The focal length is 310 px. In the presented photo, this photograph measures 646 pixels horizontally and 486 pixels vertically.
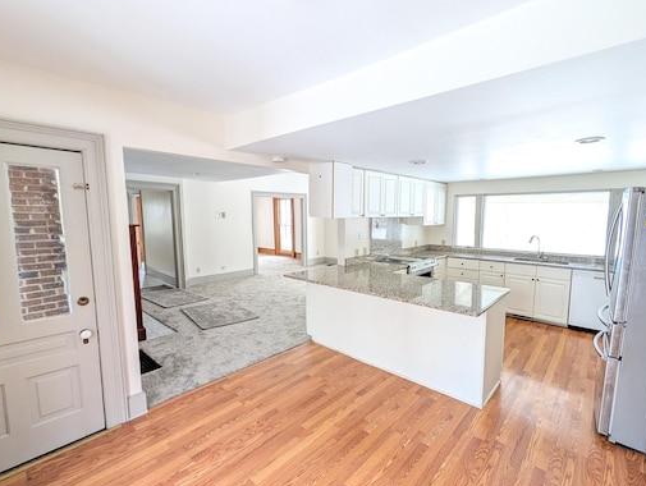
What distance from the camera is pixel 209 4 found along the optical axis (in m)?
1.30

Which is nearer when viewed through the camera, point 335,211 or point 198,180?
point 335,211

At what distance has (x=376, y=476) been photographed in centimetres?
180

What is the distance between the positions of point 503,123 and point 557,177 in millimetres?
3283

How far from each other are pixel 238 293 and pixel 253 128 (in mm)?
3980

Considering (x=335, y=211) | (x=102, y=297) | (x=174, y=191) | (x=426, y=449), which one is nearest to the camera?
(x=426, y=449)

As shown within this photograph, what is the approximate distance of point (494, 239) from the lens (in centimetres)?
508

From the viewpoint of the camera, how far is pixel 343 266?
160 inches

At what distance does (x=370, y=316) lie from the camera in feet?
10.2

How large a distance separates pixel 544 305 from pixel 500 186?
2.03 metres

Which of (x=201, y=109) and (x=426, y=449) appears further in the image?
(x=201, y=109)

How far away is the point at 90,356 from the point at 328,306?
2048mm

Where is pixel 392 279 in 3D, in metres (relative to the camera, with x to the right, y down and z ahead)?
(0.77, 0.40, 3.28)

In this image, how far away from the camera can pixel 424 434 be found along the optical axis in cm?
211

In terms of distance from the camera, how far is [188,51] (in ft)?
5.63

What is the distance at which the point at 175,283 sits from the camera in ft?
21.5

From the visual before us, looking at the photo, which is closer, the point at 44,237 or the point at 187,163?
the point at 44,237

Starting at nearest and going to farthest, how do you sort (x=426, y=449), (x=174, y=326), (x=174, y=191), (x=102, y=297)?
(x=426, y=449)
(x=102, y=297)
(x=174, y=326)
(x=174, y=191)

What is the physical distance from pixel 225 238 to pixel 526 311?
5885 millimetres

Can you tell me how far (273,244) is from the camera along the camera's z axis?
10.5m

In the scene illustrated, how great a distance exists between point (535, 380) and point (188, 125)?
12.3 feet

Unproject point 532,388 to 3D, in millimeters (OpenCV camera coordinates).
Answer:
(1874, 1289, 2536)

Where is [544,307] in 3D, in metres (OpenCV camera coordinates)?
(3.08, 0.89, 3.94)
